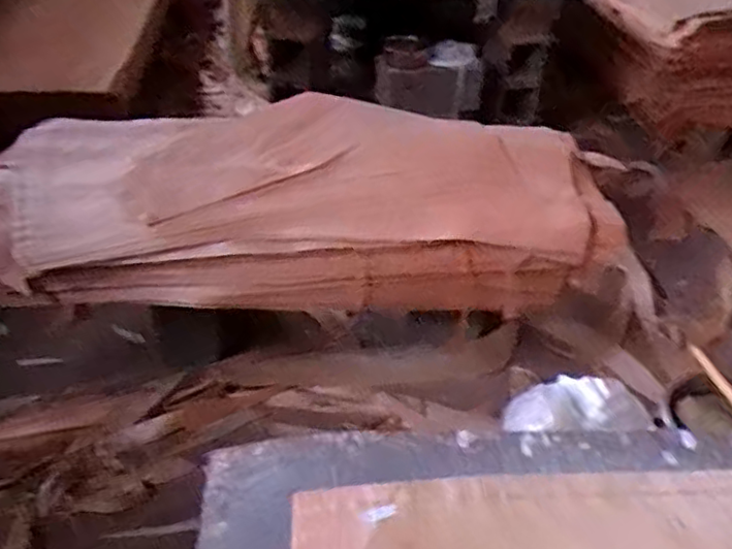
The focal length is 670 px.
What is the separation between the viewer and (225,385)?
1.930 meters

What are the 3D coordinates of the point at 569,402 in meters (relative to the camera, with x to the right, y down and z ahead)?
(0.288, 0.182, 0.963)

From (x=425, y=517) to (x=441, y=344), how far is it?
1207 mm

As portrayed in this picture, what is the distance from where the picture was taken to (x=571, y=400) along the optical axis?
96.8cm

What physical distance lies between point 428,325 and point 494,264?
1.218 feet

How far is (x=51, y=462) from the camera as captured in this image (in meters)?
1.696

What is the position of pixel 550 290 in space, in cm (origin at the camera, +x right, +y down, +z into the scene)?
(46.8, 4.0, 172.3)

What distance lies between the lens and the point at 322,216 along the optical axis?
1567 mm

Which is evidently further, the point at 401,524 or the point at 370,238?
the point at 370,238

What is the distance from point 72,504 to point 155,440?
0.845 ft

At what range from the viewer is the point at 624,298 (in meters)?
2.247

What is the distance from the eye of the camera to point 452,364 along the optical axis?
203.7 centimetres

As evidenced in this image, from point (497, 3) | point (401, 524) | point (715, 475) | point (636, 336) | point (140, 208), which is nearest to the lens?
point (401, 524)

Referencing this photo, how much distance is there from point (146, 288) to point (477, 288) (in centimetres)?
81.7

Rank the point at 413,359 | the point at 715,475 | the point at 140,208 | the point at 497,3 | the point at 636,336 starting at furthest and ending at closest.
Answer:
the point at 497,3 > the point at 636,336 > the point at 413,359 > the point at 140,208 > the point at 715,475

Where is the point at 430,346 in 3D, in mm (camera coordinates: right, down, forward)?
(187, 210, 1979)

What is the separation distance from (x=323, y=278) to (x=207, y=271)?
0.901 feet

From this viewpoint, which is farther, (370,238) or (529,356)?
(529,356)

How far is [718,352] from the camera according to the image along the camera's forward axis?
7.386 feet

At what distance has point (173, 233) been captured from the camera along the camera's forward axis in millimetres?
1532

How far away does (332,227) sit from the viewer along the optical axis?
5.146ft

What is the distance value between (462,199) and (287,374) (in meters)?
0.732

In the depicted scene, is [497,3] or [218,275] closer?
[218,275]
